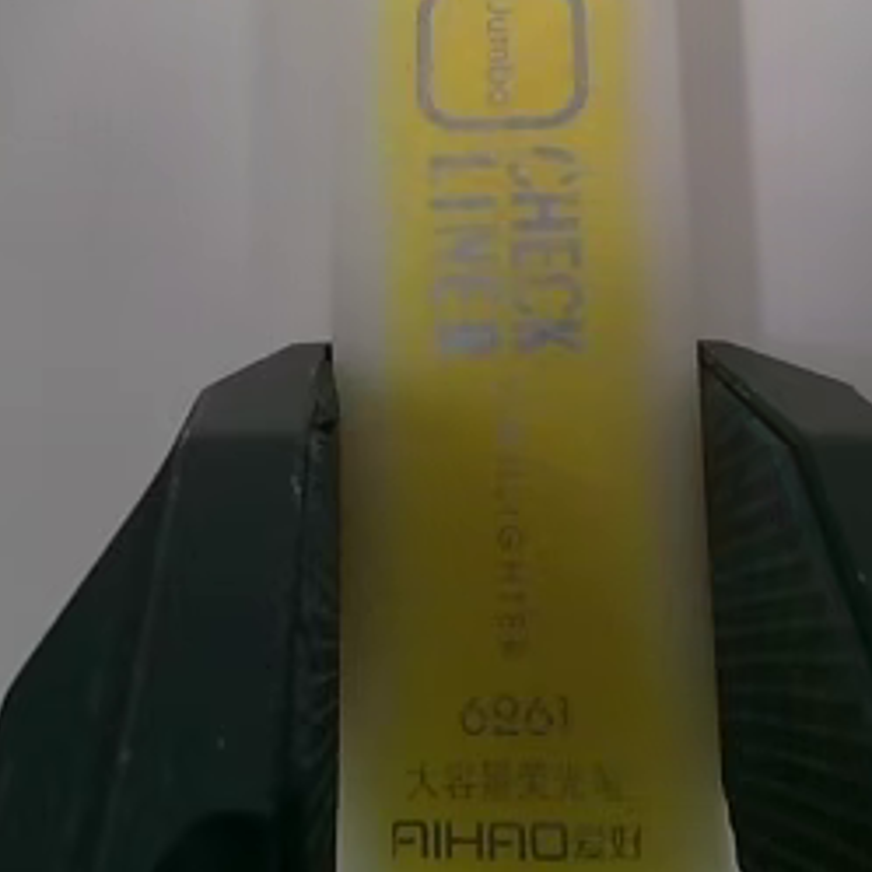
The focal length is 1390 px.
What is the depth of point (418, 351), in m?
0.09
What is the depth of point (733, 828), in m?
0.08
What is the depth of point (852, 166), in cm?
10.7
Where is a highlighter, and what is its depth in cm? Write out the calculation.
Pixel: (527, 208)
Opposite edges: (332, 260), (686, 248)
Size in pixels = sqrt((686 - 332)^2 + (260 - 248)^2) = 354 px
True size ≈ 2.3 cm
Depth = focal length * true size / size in pixels = 1390 * 2.3 / 354 = 9.0 cm
